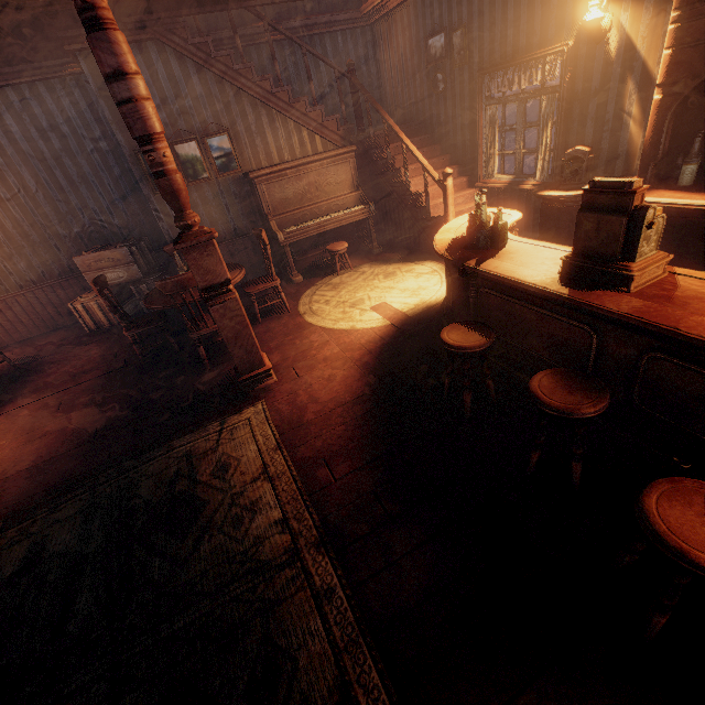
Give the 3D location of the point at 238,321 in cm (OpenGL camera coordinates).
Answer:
(-113, 31, -349)

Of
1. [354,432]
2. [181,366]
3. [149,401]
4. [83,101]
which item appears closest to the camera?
[354,432]

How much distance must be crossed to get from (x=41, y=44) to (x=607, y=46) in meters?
7.28

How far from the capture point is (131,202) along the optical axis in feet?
22.3

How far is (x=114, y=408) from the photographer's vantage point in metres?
4.16

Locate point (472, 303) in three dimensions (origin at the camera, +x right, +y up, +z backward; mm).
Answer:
(1118, 458, -3297)

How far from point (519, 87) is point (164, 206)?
578 centimetres

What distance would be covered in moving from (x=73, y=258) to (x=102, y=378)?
2.80 metres

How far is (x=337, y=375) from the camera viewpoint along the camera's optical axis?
3787 millimetres

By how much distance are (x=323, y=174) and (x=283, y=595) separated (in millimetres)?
6284

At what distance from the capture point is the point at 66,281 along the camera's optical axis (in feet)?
22.4

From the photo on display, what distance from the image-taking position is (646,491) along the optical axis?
146 centimetres

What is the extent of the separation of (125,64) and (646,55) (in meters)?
4.96

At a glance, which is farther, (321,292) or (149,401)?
(321,292)

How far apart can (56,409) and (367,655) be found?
185 inches

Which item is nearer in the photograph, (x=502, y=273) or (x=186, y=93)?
(x=502, y=273)

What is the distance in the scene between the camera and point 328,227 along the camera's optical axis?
630 cm

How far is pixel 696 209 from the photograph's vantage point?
3197mm

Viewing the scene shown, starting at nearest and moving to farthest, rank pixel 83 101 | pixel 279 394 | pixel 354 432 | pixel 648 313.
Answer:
1. pixel 648 313
2. pixel 354 432
3. pixel 279 394
4. pixel 83 101

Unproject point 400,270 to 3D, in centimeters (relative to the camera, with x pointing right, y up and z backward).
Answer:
(79, 136, -585)

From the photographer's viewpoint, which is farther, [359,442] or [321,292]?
[321,292]

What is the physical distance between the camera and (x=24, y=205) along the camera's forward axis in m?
6.17

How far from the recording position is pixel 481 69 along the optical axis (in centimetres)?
535
